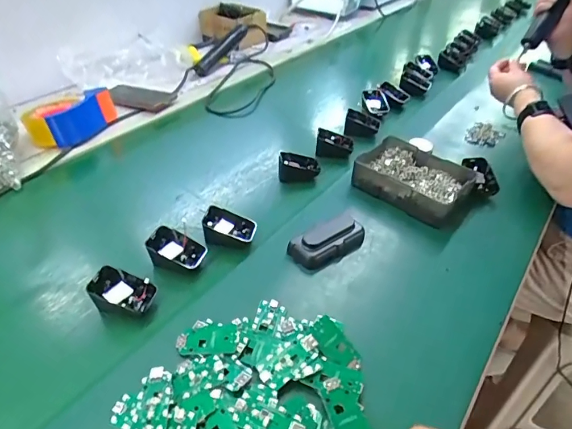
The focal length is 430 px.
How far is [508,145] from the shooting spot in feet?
2.67

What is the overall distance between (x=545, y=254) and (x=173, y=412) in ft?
2.26

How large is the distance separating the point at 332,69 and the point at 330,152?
0.59 metres

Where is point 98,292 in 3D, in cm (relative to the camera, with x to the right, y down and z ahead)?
(-20.6, 8.6, 46.9)

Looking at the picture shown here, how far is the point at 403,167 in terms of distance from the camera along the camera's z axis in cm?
71.3

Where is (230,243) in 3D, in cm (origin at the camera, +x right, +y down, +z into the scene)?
(-7.4, 3.9, 57.4)

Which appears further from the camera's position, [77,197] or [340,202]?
[77,197]

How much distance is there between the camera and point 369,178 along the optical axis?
0.66m

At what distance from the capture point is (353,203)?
2.212ft

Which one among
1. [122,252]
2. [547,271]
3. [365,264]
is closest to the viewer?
[365,264]

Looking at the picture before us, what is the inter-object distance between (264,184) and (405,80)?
1.685ft

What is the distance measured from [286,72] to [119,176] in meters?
0.60

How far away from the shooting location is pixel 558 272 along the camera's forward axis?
762 mm

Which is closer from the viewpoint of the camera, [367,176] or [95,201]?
[367,176]

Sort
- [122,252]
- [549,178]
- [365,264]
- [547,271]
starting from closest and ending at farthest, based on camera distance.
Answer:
[365,264]
[549,178]
[547,271]
[122,252]

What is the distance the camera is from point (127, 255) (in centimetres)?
97.1

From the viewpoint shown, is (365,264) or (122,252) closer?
(365,264)

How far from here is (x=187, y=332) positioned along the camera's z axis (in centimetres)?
45.4

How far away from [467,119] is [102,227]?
0.83 metres

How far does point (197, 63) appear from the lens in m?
1.05

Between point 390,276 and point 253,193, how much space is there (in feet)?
0.82

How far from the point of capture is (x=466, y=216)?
64.7cm

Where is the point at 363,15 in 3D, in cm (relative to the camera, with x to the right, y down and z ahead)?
(28.7, -74.0, 159.6)
